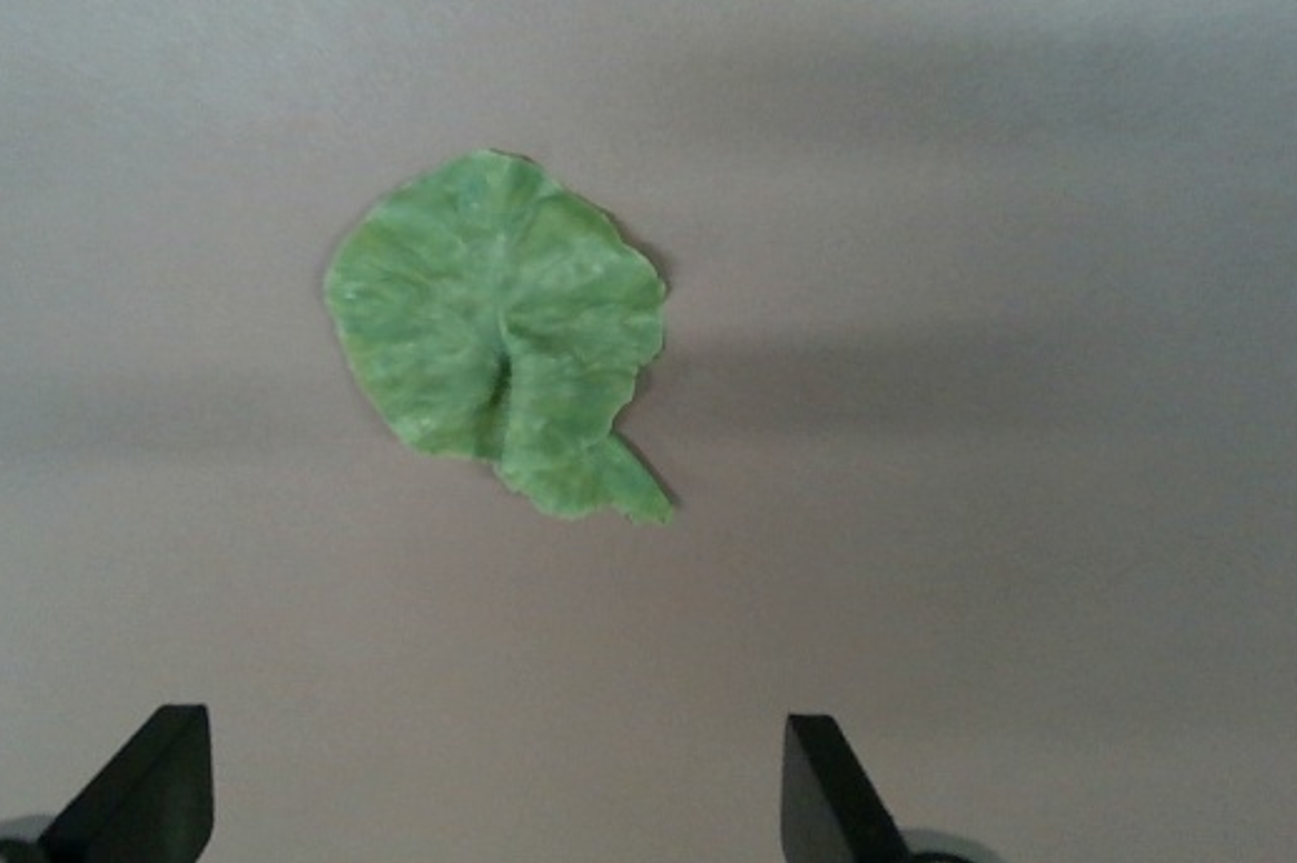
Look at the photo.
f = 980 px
Set the gripper width for the leaf: how wide is it? [millimeters]
Around 115 mm
